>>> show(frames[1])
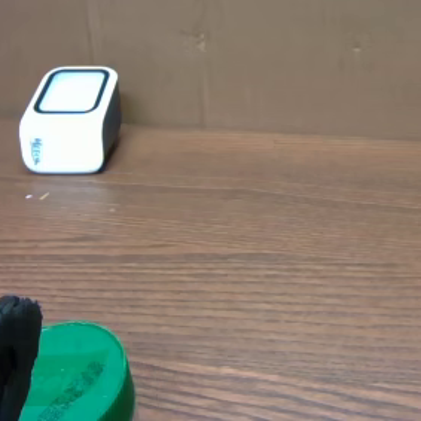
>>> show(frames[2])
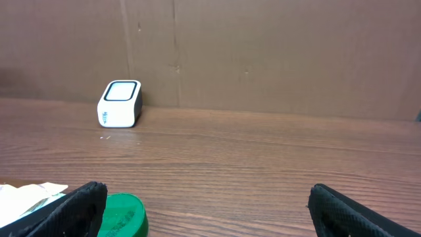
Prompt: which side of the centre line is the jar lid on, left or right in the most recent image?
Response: left

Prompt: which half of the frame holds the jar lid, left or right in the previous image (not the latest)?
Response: left

